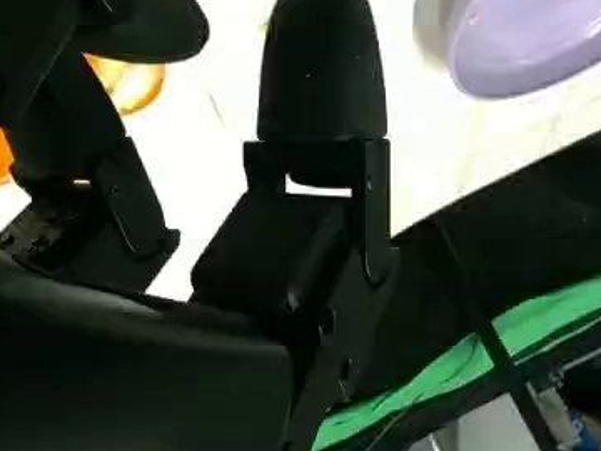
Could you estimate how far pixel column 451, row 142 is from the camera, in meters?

around 0.496 m

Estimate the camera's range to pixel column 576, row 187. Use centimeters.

around 90.4 cm

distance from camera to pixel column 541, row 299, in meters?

around 0.902 m

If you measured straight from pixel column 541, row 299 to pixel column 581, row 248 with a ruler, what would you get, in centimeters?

around 9.0 cm

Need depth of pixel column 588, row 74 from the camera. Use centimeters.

around 49.3 cm

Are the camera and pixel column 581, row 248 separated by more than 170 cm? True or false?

false

